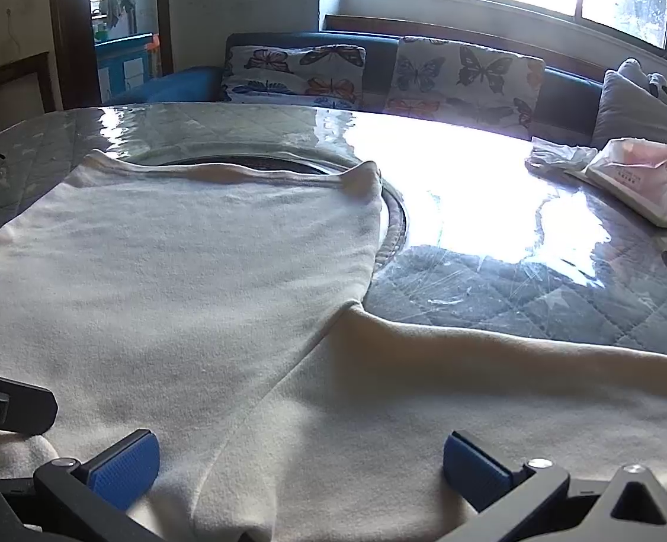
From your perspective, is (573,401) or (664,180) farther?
(664,180)

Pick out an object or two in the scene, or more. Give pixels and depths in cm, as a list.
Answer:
- blue sofa [195, 79]: 167.0 cm

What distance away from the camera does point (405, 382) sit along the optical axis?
173 millimetres

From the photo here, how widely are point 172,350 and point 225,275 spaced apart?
0.07 meters

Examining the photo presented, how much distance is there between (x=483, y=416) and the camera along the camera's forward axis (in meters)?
0.17

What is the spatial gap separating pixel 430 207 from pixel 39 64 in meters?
2.87

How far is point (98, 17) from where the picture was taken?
2957 millimetres

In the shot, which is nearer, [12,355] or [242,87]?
[12,355]

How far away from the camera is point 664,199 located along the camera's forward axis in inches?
13.73

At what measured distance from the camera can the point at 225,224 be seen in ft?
0.96

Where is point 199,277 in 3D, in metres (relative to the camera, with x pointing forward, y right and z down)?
(0.239, -0.075, 0.003)

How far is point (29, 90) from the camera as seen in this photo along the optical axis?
2190mm

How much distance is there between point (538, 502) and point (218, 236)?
0.812 ft

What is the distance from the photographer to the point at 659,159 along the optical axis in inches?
13.94

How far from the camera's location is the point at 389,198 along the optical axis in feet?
1.12

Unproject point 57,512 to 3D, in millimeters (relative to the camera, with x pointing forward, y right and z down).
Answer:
(62, -52, 44)

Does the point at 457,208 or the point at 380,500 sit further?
the point at 457,208

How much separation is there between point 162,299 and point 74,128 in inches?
19.97
